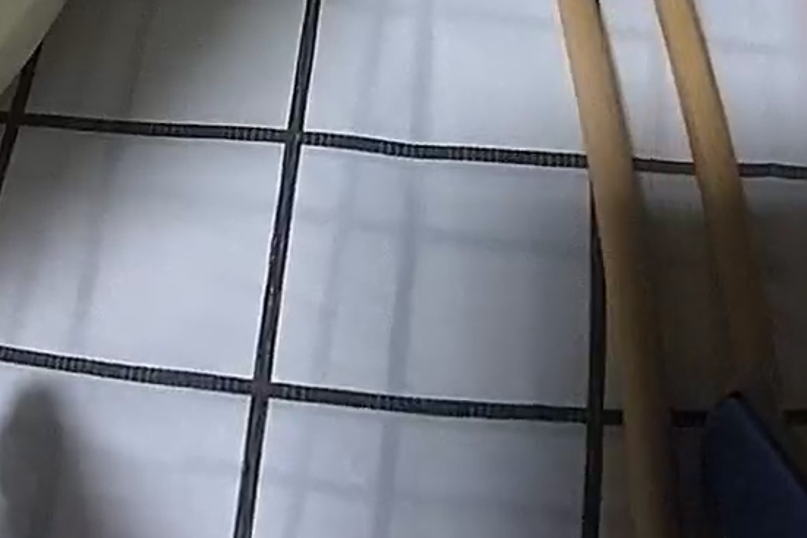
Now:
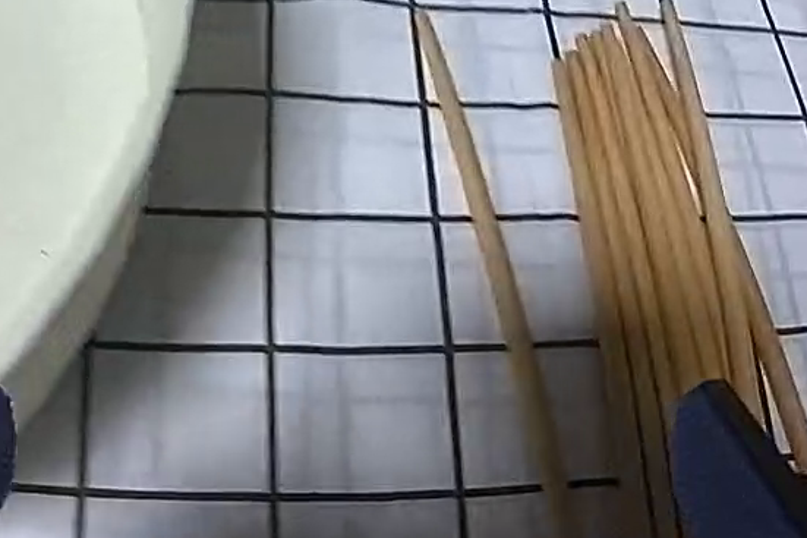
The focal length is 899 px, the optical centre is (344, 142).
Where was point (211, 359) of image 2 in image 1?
[196, 150]
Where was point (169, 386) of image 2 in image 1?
[122, 188]
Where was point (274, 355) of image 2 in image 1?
[300, 150]
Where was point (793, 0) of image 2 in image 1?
out of view
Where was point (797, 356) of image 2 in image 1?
out of view
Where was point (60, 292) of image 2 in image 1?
out of view
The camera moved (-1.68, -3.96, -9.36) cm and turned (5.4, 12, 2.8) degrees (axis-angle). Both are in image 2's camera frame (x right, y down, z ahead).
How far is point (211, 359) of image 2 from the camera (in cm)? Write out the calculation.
Match in image 1: (196, 150)
Lens distortion: small
Corrected for the turn = (196, 150) rotated by (-5.4, -12, -2.8) degrees = (-6, 251)
Disparity in x = -6 - 211 = -217 px
Pixels from centre = -6 - 344 = -350 px
Depth = (focal length * move right - pixels from centre * move ahead) / disparity = (899 * (-1.68) - (-350) * (-9.36)) / (-217) = (-1510.32 - 3276) / (-217) = -4786.32 / (-217) = 22.1 cm
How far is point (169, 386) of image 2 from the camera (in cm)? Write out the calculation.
Match in image 1: (122, 188)
Lens distortion: too large to triangulate
Depth by eye ≈ 21.8 cm
